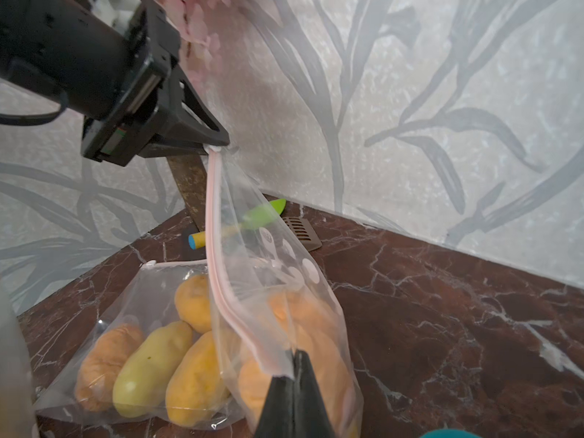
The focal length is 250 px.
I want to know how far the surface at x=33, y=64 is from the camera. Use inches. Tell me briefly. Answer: The range from the camera to the surface at x=33, y=64 is 5.1 inches.
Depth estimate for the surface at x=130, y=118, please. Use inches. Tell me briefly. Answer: The surface at x=130, y=118 appears at a camera distance of 6.8 inches.
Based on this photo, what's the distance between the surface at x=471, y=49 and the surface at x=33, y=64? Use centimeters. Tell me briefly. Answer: distance from the surface at x=471, y=49 to the surface at x=33, y=64 is roughly 37.2 centimeters
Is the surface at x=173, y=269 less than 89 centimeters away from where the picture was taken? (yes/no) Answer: yes
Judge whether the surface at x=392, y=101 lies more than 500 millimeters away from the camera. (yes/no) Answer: no
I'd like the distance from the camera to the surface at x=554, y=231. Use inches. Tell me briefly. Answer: The camera sees the surface at x=554, y=231 at a depth of 11.7 inches.
